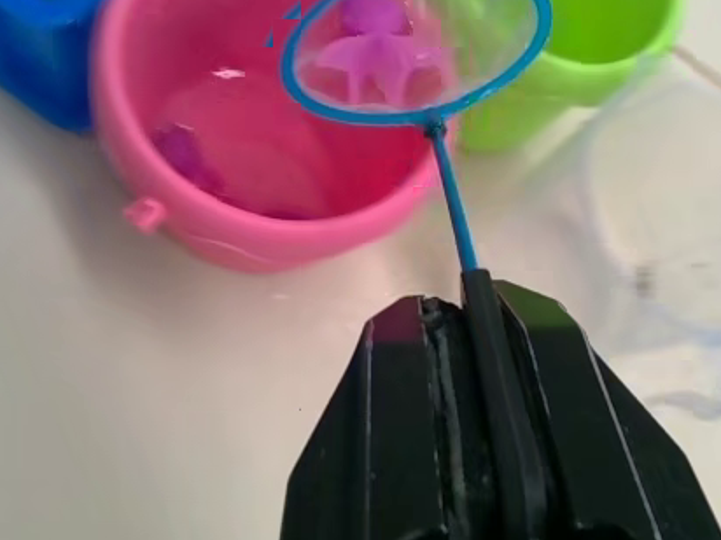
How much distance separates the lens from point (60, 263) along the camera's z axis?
0.797 feet

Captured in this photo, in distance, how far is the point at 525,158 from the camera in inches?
11.75

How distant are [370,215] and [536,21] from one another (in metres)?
0.068

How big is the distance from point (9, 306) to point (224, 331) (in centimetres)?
7.0

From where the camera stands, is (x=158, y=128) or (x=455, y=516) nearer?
(x=455, y=516)

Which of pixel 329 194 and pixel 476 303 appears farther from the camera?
pixel 329 194

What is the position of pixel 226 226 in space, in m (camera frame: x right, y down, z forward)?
(-0.036, -0.012, 0.189)

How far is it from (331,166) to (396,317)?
0.188m

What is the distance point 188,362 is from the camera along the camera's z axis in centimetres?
24.5

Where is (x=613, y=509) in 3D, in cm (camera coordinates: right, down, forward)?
(2.1, 2.0, 5.6)

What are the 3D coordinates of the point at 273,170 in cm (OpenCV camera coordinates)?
(-3.2, -3.7, 26.0)

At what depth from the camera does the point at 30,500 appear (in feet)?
0.728

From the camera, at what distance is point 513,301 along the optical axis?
80mm

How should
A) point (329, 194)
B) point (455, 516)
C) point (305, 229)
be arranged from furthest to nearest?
point (329, 194), point (305, 229), point (455, 516)

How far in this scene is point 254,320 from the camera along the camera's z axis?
0.839ft

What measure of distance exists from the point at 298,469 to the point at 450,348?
0.022m

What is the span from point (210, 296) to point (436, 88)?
4.68 inches

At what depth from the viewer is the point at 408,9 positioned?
210mm

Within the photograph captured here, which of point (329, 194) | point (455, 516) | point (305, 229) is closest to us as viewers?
point (455, 516)

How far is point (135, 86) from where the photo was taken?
0.219 meters

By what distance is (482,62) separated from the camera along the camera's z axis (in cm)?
19.3

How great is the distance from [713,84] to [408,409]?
0.372 meters

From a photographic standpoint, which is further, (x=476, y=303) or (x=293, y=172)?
(x=293, y=172)
